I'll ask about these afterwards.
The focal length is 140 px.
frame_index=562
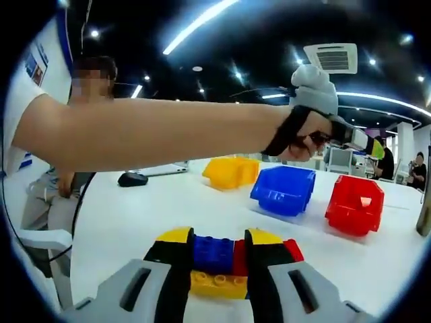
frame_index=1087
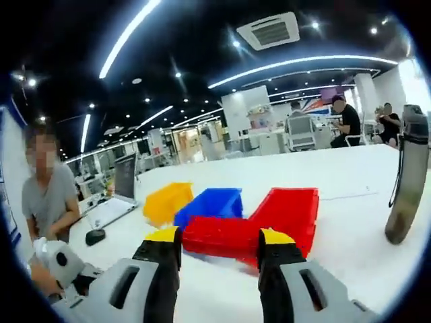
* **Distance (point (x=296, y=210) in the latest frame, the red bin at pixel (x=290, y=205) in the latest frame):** 0.021 m
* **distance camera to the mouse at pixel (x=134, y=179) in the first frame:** 0.364 m
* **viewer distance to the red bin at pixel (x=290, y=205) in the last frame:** 0.273 m
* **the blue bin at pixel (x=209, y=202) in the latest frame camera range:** 0.389 m
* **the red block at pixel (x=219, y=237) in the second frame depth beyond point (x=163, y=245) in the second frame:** 0.024 m
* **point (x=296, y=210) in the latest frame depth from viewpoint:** 0.259 m
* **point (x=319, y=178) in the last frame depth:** 0.424 m
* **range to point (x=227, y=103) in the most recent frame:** 4.686 m
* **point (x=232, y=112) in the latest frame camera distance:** 4.684 m
